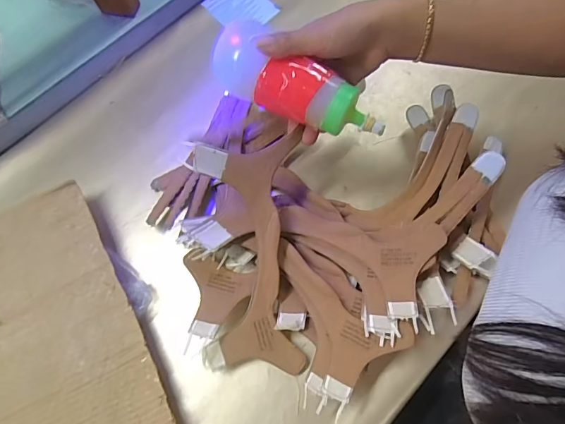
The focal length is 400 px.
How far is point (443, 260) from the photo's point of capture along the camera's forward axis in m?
0.404

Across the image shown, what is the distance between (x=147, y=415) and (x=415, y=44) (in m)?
0.423

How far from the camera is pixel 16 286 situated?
1.397 feet

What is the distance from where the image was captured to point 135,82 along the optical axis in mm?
529

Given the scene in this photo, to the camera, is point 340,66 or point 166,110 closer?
point 340,66

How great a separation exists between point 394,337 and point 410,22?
0.903 ft

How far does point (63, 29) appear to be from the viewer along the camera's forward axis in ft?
1.802

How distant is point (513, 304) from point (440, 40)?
242 millimetres

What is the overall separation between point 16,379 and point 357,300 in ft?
1.102

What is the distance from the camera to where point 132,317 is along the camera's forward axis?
408 mm

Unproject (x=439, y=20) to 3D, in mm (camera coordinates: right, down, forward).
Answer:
(138, -167, 344)

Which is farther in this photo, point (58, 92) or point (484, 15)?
point (58, 92)

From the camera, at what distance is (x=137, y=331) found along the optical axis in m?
0.405

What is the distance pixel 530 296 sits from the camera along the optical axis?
23.8 centimetres

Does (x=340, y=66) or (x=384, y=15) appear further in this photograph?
(x=340, y=66)

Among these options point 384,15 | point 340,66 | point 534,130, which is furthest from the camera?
point 534,130

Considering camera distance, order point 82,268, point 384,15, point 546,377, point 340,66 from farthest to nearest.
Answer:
point 82,268, point 340,66, point 384,15, point 546,377

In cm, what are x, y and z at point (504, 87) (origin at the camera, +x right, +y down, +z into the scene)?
(26.7, -14.8, 46.7)

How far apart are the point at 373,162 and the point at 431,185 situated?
7.7 centimetres

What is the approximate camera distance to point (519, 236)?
27.4 cm

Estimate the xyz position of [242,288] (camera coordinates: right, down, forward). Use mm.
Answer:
(-39, 78, 414)

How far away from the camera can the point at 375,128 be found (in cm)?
34.7

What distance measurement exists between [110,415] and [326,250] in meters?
0.256
